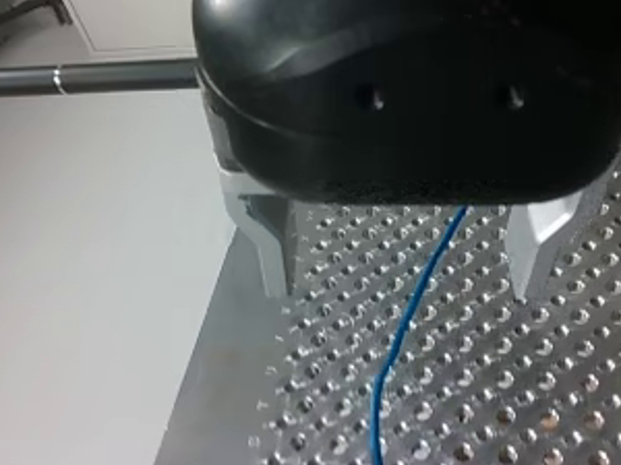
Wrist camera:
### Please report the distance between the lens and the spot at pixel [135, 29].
Roughly 189.4 cm from the viewpoint.

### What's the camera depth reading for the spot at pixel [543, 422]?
It's 29.5 cm away.

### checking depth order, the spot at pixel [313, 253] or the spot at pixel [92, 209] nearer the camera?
That's the spot at pixel [313, 253].

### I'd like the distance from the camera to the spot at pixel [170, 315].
Depth: 128.5 cm.

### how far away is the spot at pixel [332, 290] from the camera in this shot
The spot at pixel [332, 290] sits about 37.3 cm away.

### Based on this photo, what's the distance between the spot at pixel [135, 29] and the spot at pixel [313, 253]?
~169.0 cm

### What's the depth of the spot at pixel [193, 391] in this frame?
Estimated at 34.7 cm.

